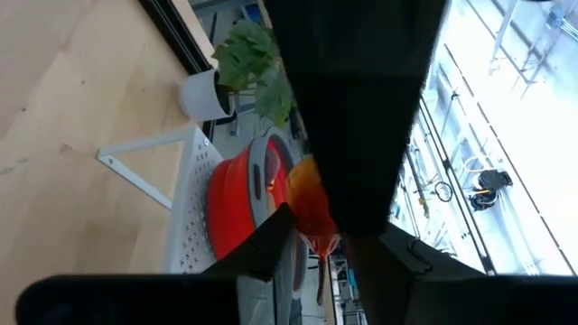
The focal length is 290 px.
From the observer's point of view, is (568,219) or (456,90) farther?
(456,90)

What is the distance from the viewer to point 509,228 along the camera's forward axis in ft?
11.04

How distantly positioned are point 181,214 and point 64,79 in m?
0.22

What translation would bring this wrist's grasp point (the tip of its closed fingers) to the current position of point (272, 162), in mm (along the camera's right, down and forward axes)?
(-32, -19, 226)

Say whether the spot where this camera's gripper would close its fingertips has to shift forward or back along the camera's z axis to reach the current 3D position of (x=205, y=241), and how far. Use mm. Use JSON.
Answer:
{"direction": "forward", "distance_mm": 193}

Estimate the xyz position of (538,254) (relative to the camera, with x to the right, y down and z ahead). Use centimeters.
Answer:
(259.7, 95.5, 300.7)

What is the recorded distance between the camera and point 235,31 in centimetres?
49.7

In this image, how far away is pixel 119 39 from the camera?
423mm

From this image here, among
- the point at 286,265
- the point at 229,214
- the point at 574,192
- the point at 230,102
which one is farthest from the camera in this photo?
the point at 574,192

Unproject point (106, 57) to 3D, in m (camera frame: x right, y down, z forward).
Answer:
(-0.252, -0.144, 0.392)

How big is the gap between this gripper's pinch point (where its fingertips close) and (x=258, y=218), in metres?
0.14

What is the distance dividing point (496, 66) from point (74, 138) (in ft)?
14.43

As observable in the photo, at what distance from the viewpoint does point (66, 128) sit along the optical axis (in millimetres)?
318

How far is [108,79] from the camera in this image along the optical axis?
391mm

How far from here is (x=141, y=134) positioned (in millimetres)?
438

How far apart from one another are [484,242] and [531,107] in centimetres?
167.0

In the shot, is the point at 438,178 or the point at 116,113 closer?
the point at 116,113

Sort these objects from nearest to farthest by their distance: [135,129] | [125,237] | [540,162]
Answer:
[125,237] < [135,129] < [540,162]

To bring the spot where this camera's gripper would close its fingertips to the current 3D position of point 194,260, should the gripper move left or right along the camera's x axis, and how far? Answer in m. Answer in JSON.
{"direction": "left", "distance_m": 0.103}

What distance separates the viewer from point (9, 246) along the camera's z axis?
24.8 centimetres

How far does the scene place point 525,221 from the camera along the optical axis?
316.8 cm

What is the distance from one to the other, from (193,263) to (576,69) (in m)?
3.75

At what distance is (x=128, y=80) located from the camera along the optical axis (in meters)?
0.43

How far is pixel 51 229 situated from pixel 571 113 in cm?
378.2

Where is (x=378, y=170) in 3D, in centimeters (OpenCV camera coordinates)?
(1.8, 0.1, 5.9)

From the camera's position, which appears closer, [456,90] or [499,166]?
[499,166]

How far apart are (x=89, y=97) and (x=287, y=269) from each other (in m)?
0.39
